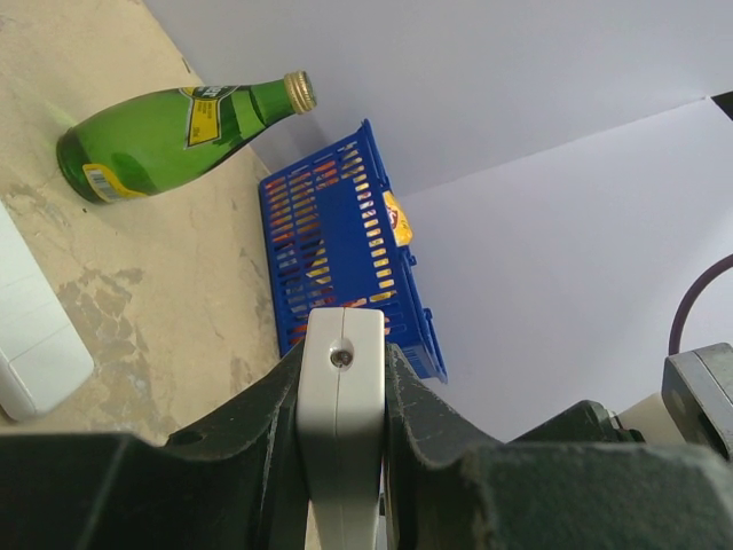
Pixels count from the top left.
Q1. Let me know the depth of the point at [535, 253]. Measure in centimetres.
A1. Maybe 88.0 cm.

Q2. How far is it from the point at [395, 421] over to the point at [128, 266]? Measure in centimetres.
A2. 34.4 cm

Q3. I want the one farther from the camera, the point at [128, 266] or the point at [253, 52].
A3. My answer is the point at [253, 52].

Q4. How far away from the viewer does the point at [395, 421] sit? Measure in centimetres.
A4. Depth: 8.4 cm.

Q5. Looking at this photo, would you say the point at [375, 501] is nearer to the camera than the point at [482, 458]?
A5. No

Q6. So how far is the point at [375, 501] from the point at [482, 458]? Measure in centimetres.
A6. That's roughly 10.2 cm.

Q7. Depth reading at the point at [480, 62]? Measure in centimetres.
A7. I'd estimate 71.0 cm.

